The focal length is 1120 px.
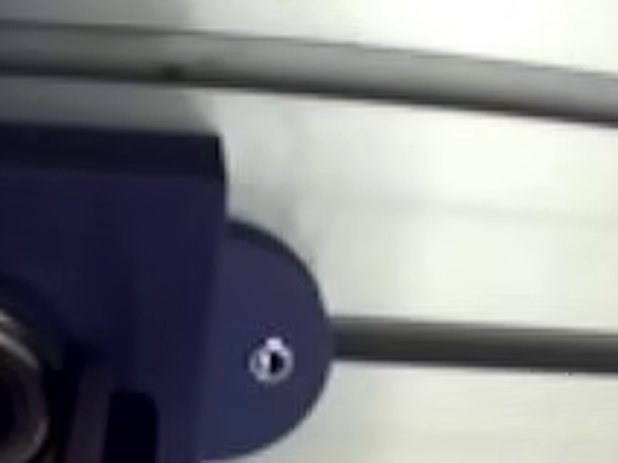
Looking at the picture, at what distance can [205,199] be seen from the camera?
168 millimetres

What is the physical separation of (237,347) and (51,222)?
4.4 centimetres

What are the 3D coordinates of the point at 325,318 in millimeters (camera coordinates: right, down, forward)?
(3, 15, 195)

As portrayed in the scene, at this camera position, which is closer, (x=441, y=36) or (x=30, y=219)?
(x=30, y=219)

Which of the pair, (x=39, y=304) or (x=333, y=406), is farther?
(x=333, y=406)

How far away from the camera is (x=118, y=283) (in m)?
0.17

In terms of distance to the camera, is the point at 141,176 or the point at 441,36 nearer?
the point at 141,176

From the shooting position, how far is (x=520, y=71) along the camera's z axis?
0.20 meters

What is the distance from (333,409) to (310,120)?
0.06 metres

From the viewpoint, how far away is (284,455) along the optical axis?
21.5cm

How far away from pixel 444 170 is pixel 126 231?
0.06 m

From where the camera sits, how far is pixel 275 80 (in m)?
0.19

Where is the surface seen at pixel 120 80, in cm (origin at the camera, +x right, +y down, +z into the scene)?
(-3.1, -2.6, 18.6)

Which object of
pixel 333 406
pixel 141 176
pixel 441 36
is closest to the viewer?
pixel 141 176

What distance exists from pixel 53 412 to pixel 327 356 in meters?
0.05

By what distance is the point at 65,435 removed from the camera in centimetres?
16.3

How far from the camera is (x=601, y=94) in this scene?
20.1cm

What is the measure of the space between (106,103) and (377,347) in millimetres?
70

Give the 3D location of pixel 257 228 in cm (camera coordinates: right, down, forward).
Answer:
(-0.9, 0.0, 19.7)

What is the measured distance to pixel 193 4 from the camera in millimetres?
182

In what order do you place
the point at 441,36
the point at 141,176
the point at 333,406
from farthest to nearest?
the point at 333,406
the point at 441,36
the point at 141,176

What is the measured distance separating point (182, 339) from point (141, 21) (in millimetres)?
53

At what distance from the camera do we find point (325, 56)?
19.3cm
